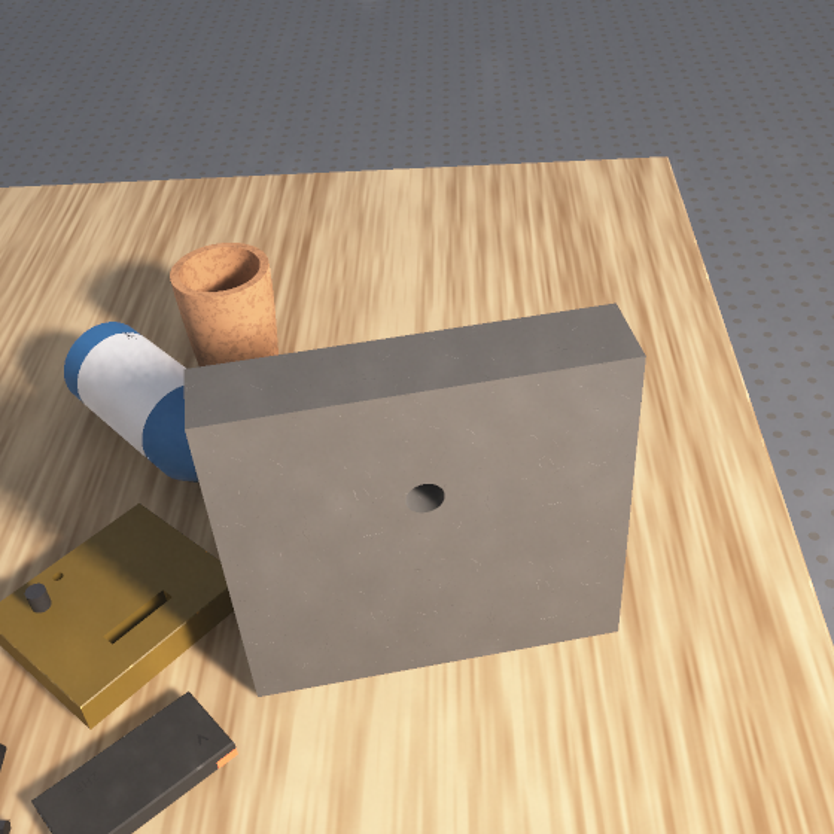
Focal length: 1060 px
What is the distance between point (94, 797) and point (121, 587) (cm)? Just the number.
10.0
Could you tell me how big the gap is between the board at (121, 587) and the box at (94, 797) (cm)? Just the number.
1.9
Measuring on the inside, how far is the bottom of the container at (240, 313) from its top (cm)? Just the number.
6.0
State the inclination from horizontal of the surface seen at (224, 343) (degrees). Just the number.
86
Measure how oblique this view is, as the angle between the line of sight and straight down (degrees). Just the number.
49
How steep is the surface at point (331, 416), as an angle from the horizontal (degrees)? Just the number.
90
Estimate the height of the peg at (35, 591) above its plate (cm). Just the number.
1.0
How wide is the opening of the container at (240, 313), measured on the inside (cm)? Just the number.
4.5
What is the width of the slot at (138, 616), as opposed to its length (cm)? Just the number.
0.7
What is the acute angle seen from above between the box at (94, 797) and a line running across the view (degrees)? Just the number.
42
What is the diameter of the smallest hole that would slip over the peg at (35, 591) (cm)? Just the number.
0.9
